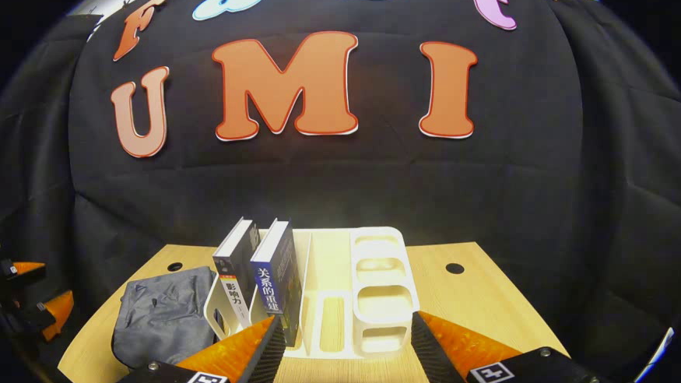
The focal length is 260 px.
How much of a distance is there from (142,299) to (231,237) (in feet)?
1.31

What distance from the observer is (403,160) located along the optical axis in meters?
0.62

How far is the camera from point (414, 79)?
537 mm

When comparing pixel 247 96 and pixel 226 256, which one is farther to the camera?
pixel 247 96

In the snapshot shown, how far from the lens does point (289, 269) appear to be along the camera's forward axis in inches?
16.48

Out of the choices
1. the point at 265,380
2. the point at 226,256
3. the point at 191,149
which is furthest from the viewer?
the point at 191,149

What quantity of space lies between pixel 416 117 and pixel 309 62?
0.29 meters

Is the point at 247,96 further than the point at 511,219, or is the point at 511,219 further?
the point at 511,219

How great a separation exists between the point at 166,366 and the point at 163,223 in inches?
33.56

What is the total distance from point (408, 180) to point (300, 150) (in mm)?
289

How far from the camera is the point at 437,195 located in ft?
2.17

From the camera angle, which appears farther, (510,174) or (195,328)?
(510,174)

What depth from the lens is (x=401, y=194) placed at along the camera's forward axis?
0.66 m

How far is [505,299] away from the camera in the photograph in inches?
18.47

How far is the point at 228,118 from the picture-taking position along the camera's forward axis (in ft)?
1.81

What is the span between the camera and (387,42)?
0.50 m

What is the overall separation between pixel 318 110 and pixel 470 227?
589 mm

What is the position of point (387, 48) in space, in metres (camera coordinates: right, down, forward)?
(0.114, -0.396, 0.510)

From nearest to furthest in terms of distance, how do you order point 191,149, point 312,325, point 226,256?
1. point 226,256
2. point 312,325
3. point 191,149

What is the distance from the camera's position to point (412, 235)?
72.4cm

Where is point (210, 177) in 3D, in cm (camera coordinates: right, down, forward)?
(-37.1, -5.1, 65.2)

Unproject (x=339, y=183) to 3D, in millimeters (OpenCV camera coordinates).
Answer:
(-2, -24, 647)

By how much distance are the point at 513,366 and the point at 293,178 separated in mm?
624
